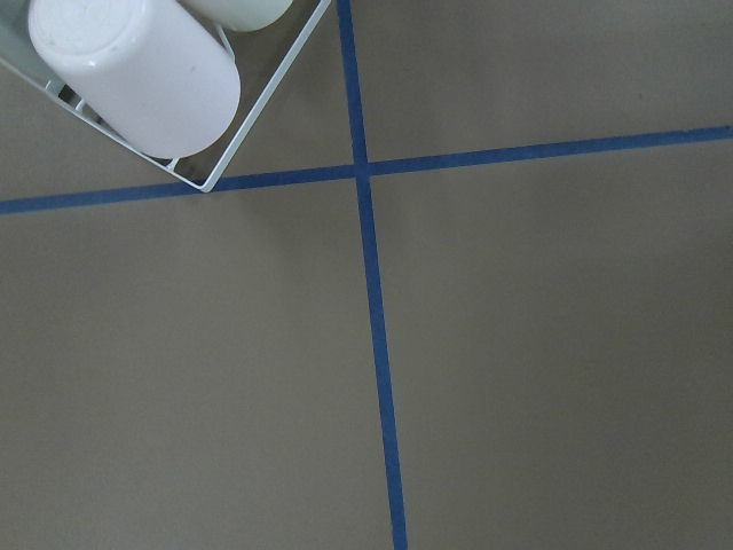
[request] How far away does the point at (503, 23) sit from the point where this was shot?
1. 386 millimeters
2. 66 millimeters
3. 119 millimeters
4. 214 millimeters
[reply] 1. 386 millimeters
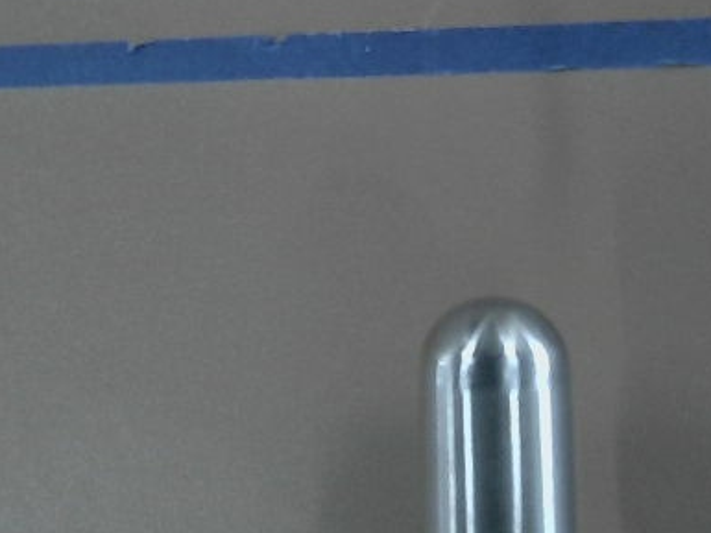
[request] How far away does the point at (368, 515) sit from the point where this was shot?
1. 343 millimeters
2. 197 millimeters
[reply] 2. 197 millimeters
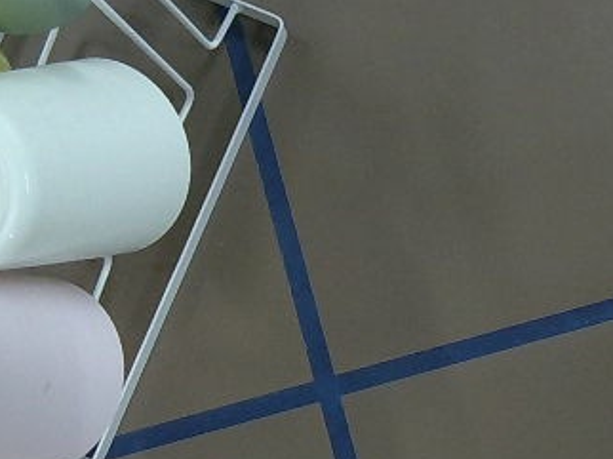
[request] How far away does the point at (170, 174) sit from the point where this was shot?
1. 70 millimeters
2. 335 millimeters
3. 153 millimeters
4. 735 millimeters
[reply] 2. 335 millimeters
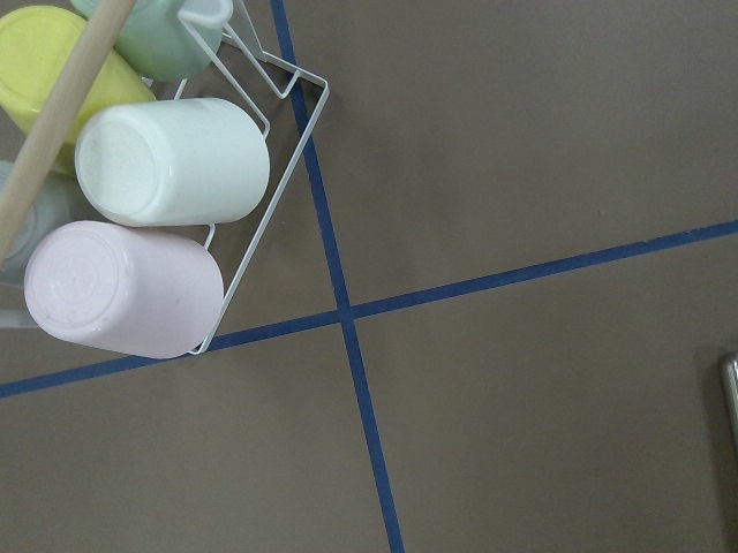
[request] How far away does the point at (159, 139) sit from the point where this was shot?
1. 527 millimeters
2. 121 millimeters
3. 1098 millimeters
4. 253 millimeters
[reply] 4. 253 millimeters
